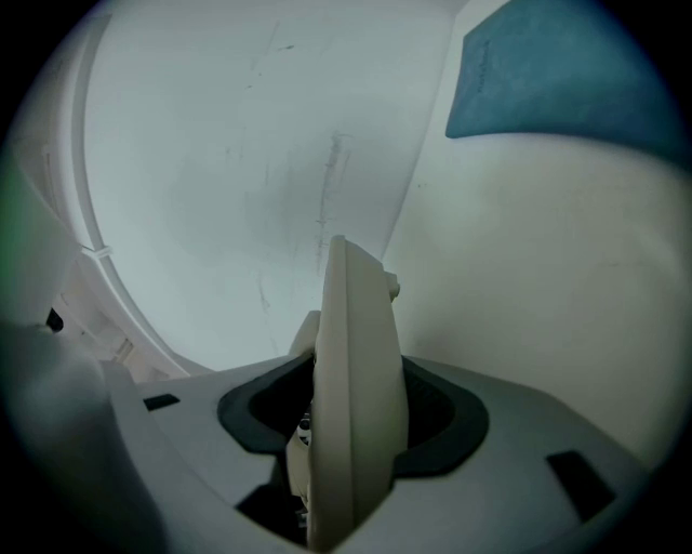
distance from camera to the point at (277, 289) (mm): 430
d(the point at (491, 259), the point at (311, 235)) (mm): 305
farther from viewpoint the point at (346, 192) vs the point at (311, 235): point at (311, 235)
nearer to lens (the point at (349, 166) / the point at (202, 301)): point at (349, 166)
